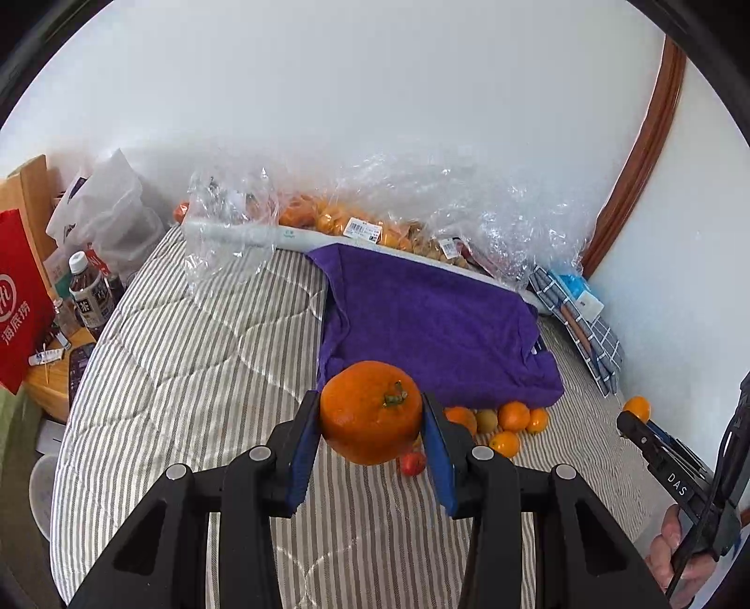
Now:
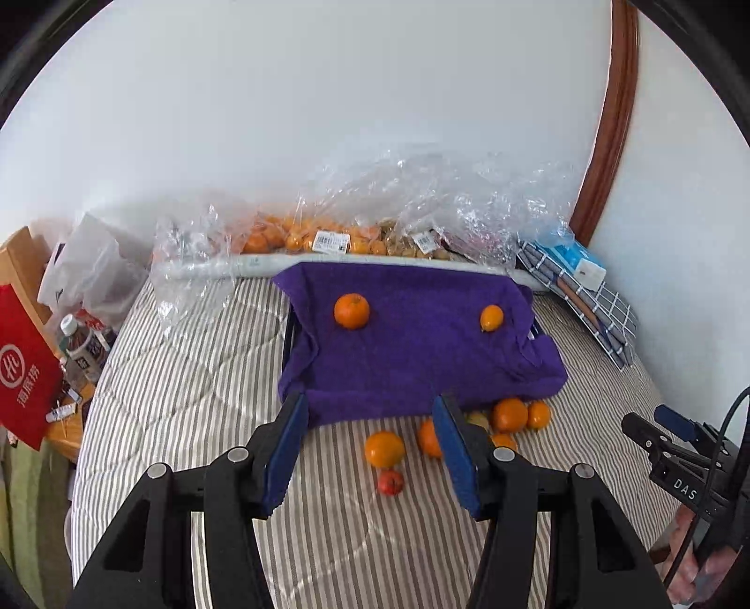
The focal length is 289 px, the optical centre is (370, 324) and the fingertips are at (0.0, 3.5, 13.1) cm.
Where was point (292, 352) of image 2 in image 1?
[329, 326]
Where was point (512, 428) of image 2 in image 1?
[515, 428]
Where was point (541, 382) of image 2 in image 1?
[540, 393]
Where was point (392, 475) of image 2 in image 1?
[414, 455]
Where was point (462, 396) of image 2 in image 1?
[473, 393]
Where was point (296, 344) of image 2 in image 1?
[331, 319]
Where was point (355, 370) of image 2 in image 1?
[380, 353]
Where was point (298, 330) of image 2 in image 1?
[330, 307]
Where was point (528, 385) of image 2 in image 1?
[529, 393]
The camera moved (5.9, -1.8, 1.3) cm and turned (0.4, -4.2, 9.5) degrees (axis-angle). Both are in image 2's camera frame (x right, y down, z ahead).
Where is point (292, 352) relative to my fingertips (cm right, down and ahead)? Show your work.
In image 1: (329, 326)
Lens distortion: small
Without the rotation = (329, 326) rotated by (-0.4, 4.2, -9.5) degrees = (351, 333)
Parallax in x = 351 − 292 = 59 px
Pixels from centre = 351 − 370 = -19 px
Depth = (focal length × move right − pixels from centre × move ahead) ÷ parallax = (289 × 5.9 − (-19) × 1.3) ÷ 59 = (1705.1 − (-24.7)) ÷ 59 = 1729.8 ÷ 59 = 29.3 cm
Right of the camera ≈ -8.1 cm
Down from the camera ≈ 2.9 cm
Offset = (right, down, depth) − fingertips = (-8.1, 2.9, 29.3) − (0.0, 3.5, 13.1) = (-8.1, -0.6, 16.2) cm
Between the fingers? no
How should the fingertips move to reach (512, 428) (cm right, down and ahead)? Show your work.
In image 1: (515, 428)
Lens distortion: too large to triangulate
Depth by eye ≈ 25.6 cm
Right of the camera ≈ 14.5 cm
Down from the camera ≈ 10.6 cm
Offset = (right, down, depth) − fingertips = (14.5, 10.6, 25.6) − (0.0, 3.5, 13.1) = (14.5, 7.1, 12.5) cm
Between the fingers? no
